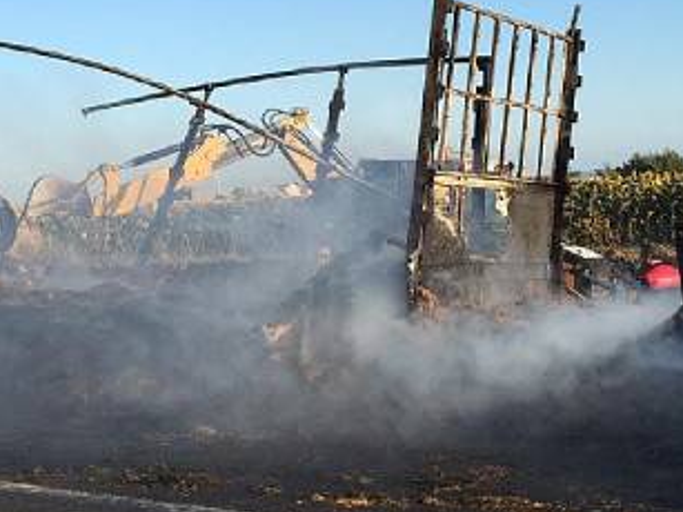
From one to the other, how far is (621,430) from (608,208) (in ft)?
55.0

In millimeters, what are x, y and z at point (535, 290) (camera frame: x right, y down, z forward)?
(1770, 315, 11432)

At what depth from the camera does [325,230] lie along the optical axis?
15261 millimetres

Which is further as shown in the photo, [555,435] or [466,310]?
[466,310]

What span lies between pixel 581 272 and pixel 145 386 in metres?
4.24

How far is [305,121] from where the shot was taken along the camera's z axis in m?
15.8

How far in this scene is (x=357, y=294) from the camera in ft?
35.5

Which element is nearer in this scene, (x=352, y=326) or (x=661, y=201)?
(x=352, y=326)

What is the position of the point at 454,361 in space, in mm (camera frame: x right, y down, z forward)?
(913, 849, 10091)

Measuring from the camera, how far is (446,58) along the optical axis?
1011 cm

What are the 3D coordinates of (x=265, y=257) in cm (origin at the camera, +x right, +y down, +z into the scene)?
(-105, 2, 1790)

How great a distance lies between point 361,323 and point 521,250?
5.77 feet

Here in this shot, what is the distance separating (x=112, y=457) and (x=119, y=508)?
68.5 inches

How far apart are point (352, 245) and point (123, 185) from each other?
38.8 feet

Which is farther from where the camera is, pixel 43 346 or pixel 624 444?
pixel 43 346

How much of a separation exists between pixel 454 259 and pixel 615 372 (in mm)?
1978

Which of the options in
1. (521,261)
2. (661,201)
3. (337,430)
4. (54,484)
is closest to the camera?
(54,484)

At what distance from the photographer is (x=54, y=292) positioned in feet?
52.1

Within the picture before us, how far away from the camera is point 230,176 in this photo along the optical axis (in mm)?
23146

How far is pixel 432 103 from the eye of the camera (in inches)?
397

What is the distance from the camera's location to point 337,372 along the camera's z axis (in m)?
10.6

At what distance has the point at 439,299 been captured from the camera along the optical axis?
10.5 metres

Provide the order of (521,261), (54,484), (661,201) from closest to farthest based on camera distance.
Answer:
(54,484), (521,261), (661,201)
